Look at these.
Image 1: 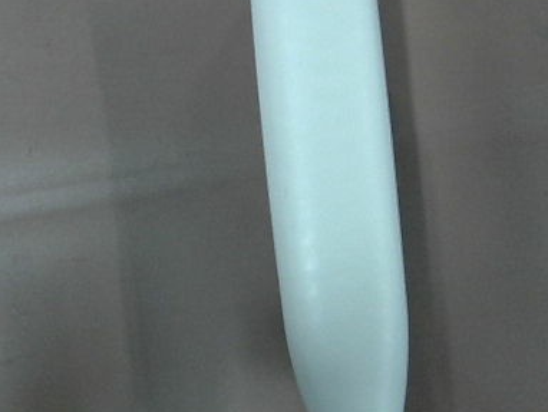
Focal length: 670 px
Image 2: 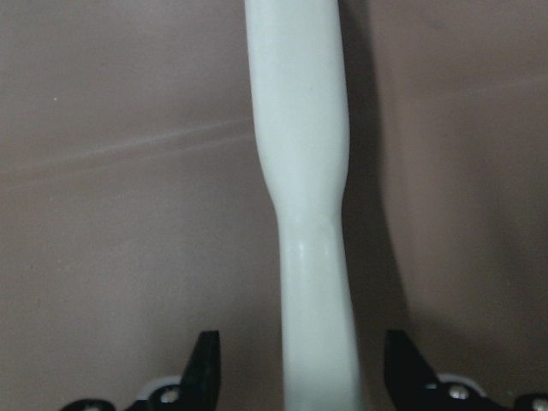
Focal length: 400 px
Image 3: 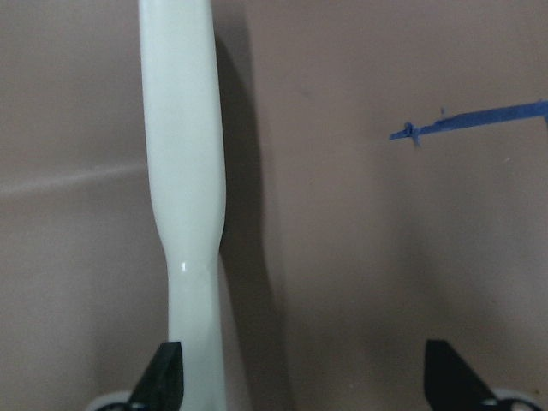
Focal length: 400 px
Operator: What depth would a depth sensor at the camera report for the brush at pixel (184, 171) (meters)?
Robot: 0.20 m
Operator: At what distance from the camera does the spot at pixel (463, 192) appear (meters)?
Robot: 0.26 m
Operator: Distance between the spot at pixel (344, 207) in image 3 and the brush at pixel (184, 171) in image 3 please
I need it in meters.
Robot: 0.11 m
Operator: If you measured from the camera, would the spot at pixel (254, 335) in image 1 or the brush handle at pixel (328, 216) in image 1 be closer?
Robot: The brush handle at pixel (328, 216) in image 1
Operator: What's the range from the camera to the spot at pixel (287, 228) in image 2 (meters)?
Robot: 0.15 m
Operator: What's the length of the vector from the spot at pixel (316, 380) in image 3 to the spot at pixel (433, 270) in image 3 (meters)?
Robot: 0.10 m
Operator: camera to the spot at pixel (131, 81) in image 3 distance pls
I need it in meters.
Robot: 0.27 m
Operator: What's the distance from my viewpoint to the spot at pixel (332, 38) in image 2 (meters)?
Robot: 0.16 m
